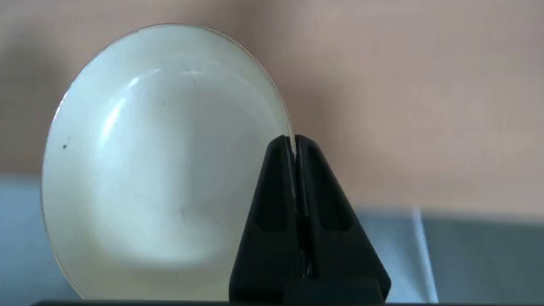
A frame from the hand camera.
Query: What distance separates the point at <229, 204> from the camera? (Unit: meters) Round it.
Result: That's 0.16 meters.
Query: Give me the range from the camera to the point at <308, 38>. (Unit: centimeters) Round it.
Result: Somewhere near 23 centimeters.
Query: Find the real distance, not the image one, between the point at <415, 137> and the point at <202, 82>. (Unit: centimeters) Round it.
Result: About 14 centimeters.
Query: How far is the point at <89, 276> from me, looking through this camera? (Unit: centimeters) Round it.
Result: 15 centimeters or so.
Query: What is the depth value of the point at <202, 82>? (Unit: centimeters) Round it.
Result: About 16 centimeters from the camera.
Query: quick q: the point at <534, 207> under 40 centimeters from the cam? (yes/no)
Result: Yes
